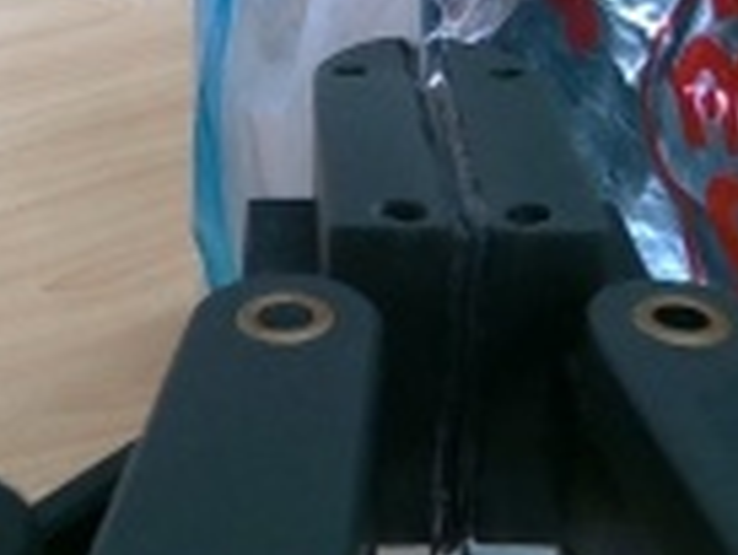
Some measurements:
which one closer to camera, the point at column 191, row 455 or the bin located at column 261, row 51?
the point at column 191, row 455

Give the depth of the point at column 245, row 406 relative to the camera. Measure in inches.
2.8 in

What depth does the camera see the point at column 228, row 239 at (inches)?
12.0 in

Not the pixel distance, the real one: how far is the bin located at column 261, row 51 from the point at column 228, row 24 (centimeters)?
1.5 cm

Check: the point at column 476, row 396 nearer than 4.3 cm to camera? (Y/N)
N

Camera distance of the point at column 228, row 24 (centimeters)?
28.9 cm

